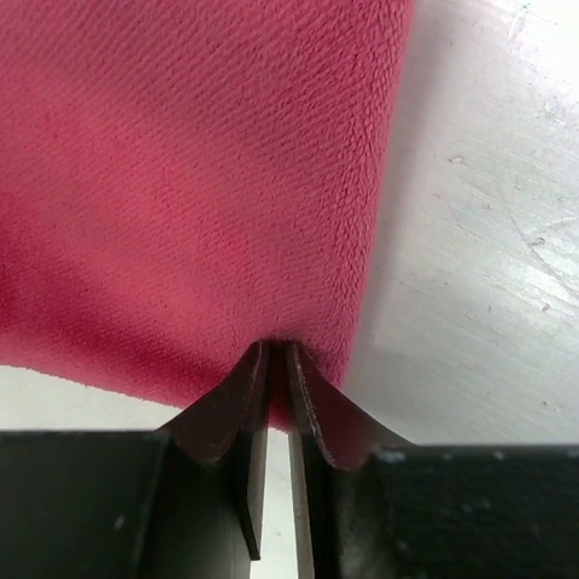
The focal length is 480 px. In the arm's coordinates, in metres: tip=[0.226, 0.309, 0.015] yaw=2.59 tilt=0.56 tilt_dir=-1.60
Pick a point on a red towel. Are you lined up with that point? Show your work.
Red towel: pixel (163, 165)
Where the gripper would land: (276, 354)
Error right in the picture ≈ -0.028 m
Error up in the picture ≈ 0.058 m
Picture right, in the arm's axes = (cos(yaw), sin(yaw)) = (cos(2.59), sin(2.59)) = (-0.852, 0.524)
Picture up, in the arm's axes = (-sin(yaw), cos(yaw)) = (-0.524, -0.852)
Move = error right × picture right + error up × picture up = -0.028 × (-0.852, 0.524) + 0.058 × (-0.524, -0.852) = (-0.007, -0.064) m
Target = tip + move = (0.226, 0.309) + (-0.007, -0.064) = (0.219, 0.245) m
Distance to move = √((-0.007)² + (-0.064)²) = 0.064 m
Lined up (within 0.02 m)? 0.064 ≥ 0.02, so no
